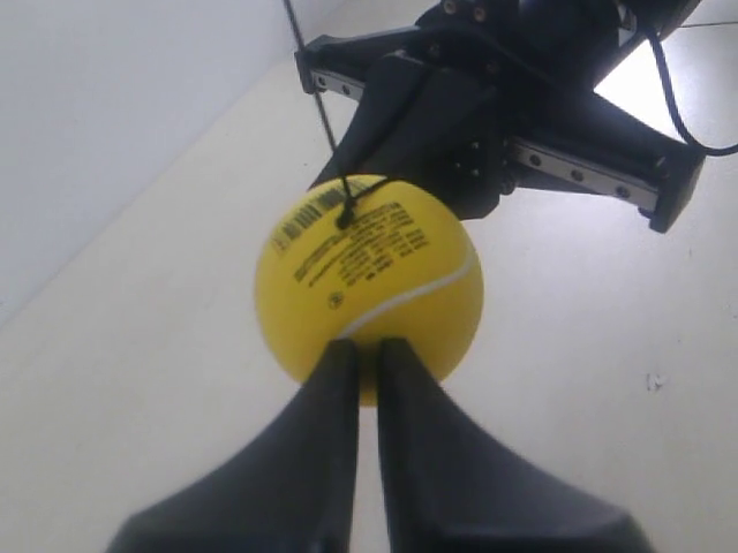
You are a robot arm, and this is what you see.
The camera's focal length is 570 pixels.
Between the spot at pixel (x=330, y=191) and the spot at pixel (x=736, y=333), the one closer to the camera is the spot at pixel (x=330, y=191).
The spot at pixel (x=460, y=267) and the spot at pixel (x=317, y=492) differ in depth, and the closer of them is the spot at pixel (x=317, y=492).
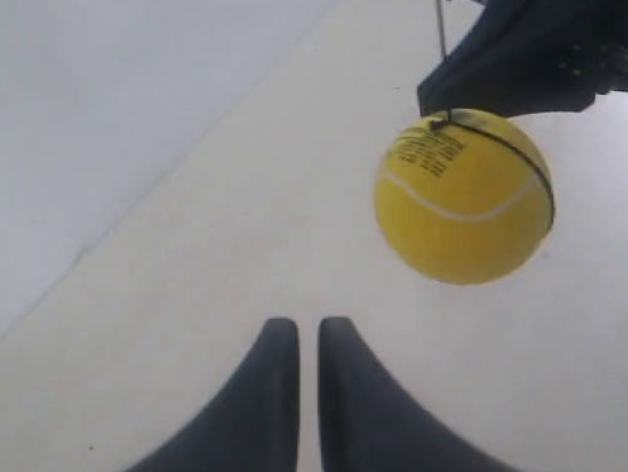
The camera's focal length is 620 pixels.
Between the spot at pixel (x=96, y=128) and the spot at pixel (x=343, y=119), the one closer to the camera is the spot at pixel (x=96, y=128).
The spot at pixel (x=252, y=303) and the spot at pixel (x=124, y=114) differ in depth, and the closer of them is the spot at pixel (x=252, y=303).
